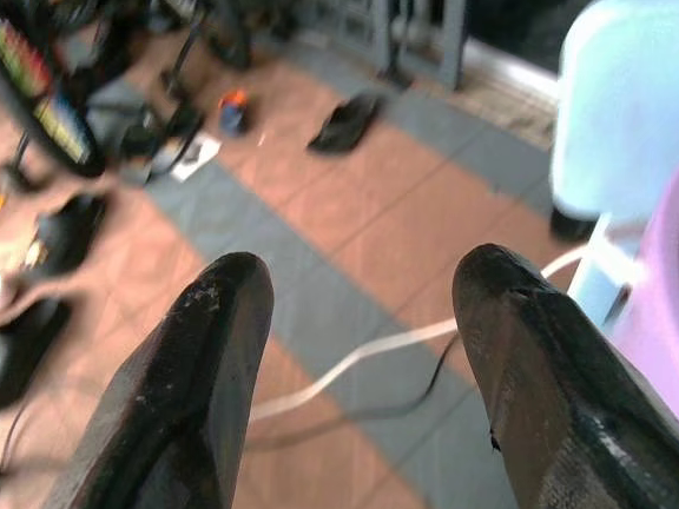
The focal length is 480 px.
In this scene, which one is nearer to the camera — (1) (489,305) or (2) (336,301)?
(1) (489,305)

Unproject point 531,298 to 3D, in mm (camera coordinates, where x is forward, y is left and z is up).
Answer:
(72, -29, -7)

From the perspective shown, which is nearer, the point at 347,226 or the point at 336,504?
the point at 336,504

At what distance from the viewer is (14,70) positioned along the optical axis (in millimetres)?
954

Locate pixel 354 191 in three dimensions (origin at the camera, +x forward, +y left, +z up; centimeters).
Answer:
(104.5, -3.2, 13.7)

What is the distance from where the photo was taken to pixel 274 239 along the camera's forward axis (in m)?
1.006

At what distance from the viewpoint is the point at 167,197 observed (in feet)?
3.608

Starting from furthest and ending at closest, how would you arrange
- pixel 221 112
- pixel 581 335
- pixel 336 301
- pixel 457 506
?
1. pixel 221 112
2. pixel 336 301
3. pixel 457 506
4. pixel 581 335

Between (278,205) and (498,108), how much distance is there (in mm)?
561

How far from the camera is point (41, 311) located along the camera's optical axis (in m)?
0.949

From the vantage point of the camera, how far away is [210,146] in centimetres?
116.7

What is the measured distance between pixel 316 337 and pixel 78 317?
1.636 ft

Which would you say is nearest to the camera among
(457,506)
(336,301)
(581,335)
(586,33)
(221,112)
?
(581,335)

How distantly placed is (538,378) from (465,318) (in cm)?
3.3

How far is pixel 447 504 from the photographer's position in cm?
72.9

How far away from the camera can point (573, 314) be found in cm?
7.0

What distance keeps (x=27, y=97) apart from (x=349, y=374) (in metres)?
0.841

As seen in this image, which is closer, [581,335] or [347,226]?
[581,335]

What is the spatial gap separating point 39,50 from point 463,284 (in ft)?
4.222

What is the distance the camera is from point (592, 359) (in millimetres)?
62

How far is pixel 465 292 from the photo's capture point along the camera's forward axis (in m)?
0.099

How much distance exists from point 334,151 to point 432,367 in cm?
53.6

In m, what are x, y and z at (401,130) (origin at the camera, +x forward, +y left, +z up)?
(1.125, -0.146, 0.293)
